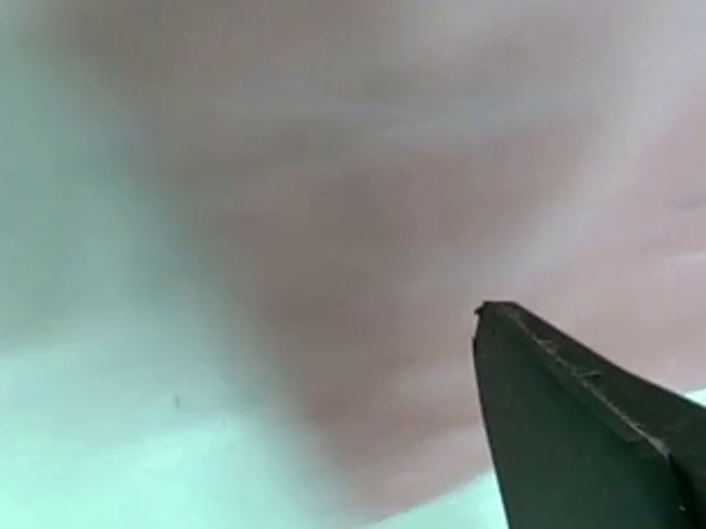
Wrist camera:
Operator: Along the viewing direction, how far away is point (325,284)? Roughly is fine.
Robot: Approx. 22 centimetres
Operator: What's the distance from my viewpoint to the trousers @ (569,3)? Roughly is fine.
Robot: Approx. 18 centimetres
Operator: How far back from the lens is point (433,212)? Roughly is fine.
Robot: Approx. 21 centimetres
